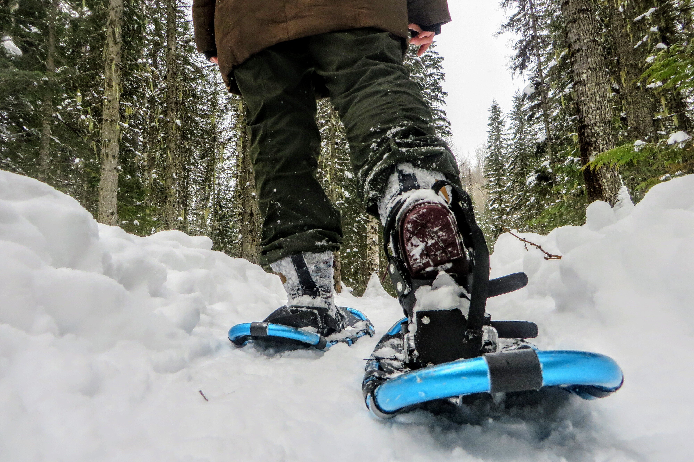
**The spot at (2, 346) further away than the spot at (375, 125)? (yes/no)**
no

**900 millimeters: is the winter boot at (427, 264) farther than that from the camera? (yes/no)**
no

**Say which is nearer to the lens: the spot at (274, 35) or the spot at (465, 310).**
the spot at (465, 310)

**Find the distance between the spot at (375, 125) and the winter boot at (427, 264). (in mm)**
approx. 246 millimeters

